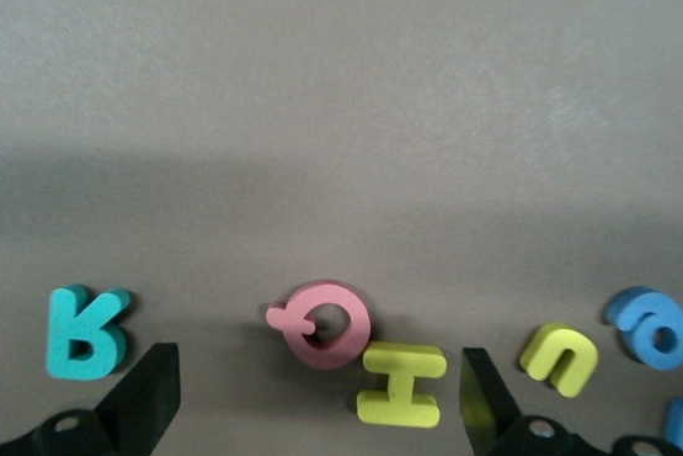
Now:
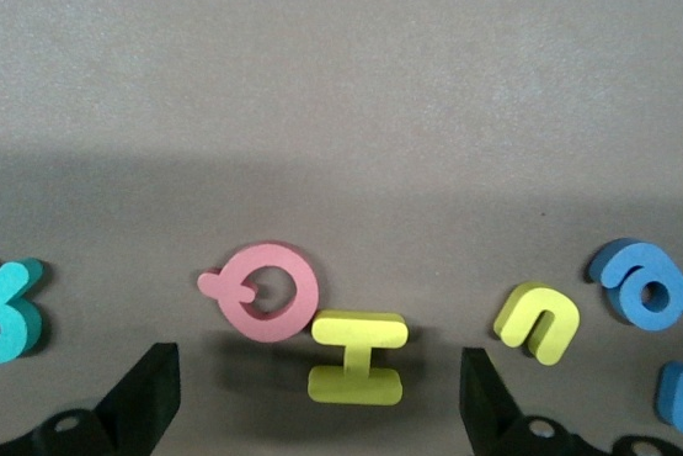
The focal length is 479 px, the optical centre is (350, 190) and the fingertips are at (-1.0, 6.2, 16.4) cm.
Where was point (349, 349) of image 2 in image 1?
[394, 377]
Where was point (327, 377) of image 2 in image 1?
[374, 401]
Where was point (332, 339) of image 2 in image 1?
[380, 368]
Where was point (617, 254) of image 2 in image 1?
[632, 301]
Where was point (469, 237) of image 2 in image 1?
[501, 280]
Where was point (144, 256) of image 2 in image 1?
[217, 290]
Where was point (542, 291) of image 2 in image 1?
[564, 331]
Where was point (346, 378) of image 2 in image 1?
[390, 403]
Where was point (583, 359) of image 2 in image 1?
[600, 393]
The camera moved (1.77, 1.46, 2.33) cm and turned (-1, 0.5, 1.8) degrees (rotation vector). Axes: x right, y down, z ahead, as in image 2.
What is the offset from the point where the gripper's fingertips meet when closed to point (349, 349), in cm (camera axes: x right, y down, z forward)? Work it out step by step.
Match in image 1: (394, 377)
Lens distortion: small
Without the rotation = (394, 377) rotated by (1, -0.5, -1.8) degrees = (395, 366)
Disparity in x = 395 - 349 = 46 px
Pixels from centre = 395 - 350 = 45 px
Depth = (focal length * move right - pixels from centre * move ahead) / disparity = (479 * 1.77 - 45 * 2.33) / 46 = (847.83 - 104.85) / 46 = 742.98 / 46 = 16.2 cm
Right of the camera = (x - centre x) * depth / focal length = (349 - 350) * 16.2 / 479 = 0.0 cm
Down from the camera = (y - centre y) * depth / focal length = (349 - 190) * 16.2 / 479 = 5.4 cm
Offset = (right, down, depth) - fingertips = (0.0, 5.4, 16.2) - (-1.0, 6.2, 16.4) = (1.0, -0.8, -0.2) cm
If I closed now, would that point be between the fingertips? yes
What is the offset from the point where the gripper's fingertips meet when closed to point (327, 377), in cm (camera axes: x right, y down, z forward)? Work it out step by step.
Match in image 1: (374, 401)
Lens distortion: small
Without the rotation = (374, 401) rotated by (1, -0.5, -1.8) degrees = (376, 390)
Disparity in x = 376 - 327 = 49 px
Pixels from centre = 376 - 350 = 26 px
Depth = (focal length * move right - pixels from centre * move ahead) / disparity = (479 * 1.77 - 26 * 2.33) / 49 = (847.83 - 60.58) / 49 = 787.25 / 49 = 16.1 cm
Right of the camera = (x - centre x) * depth / focal length = (327 - 350) * 16.1 / 479 = -0.8 cm
Down from the camera = (y - centre y) * depth / focal length = (377 - 190) * 16.1 / 479 = 6.3 cm
Offset = (right, down, depth) - fingertips = (-0.8, 6.3, 16.1) - (-1.0, 6.2, 16.4) = (0.2, 0.1, -0.3) cm
If I closed now, would that point be between the fingertips? yes
